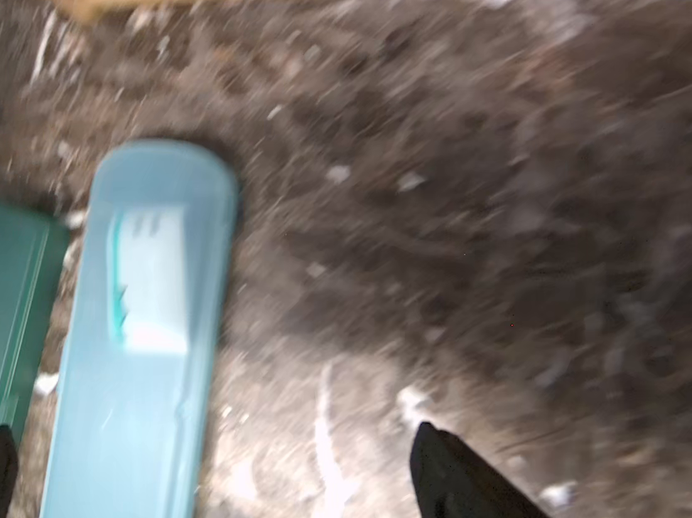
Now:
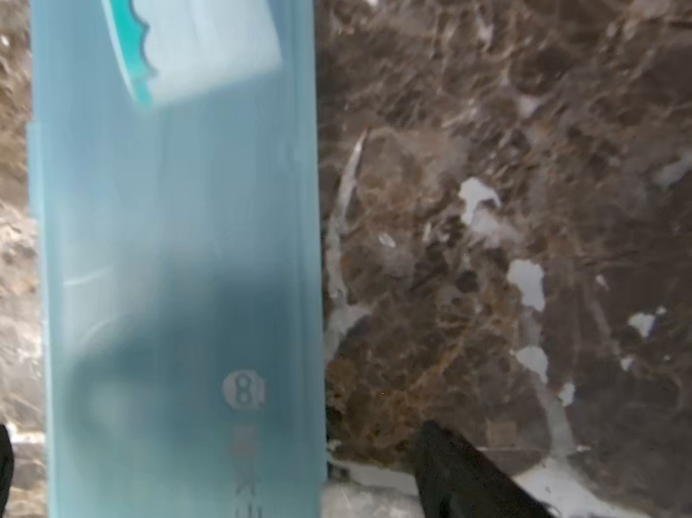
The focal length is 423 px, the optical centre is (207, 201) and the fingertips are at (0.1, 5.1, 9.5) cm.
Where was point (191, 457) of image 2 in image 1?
out of view
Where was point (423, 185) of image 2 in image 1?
[375, 393]
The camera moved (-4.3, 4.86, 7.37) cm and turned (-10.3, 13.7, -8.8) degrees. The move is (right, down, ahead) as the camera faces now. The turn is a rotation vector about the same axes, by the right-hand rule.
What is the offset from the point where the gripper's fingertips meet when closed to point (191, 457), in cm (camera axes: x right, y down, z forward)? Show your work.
In image 1: out of view, so can't triangulate
Estimated depth ≈ 10.0 cm
Right of the camera ≈ -0.4 cm
Down from the camera ≈ 5.7 cm
Offset = (right, down, depth) - fingertips = (-0.4, 5.7, 10.0) - (0.1, 5.1, 9.5) = (-0.5, 0.6, 0.5) cm
Between the fingers? yes
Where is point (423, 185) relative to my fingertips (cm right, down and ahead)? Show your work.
In image 1: (375, 393)
Lens distortion: small
Without the rotation = (375, 393) rotated by (10.3, -13.7, 8.8) degrees = (238, 313)
Disparity in x = 238 - 423 = -185 px
Pixels from centre = 238 - 207 = 31 px
Depth = (focal length * move right - pixels from centre * move ahead) / disparity = (423 * (-4.3) - 31 * 7.37) / (-185) = (-1818.9 - 228.47) / (-185) = -2047.37 / (-185) = 11.1 cm
Right of the camera = (x - centre x) * depth / focal length = (423 - 207) * 11.1 / 423 = 5.7 cm
Down from the camera = (y - centre y) * depth / focal length = (185 - 201) * 11.1 / 423 = -0.4 cm
Offset = (right, down, depth) - fingertips = (5.7, -0.4, 11.1) - (0.1, 5.1, 9.5) = (5.6, -5.5, 1.6) cm
Between the fingers? no
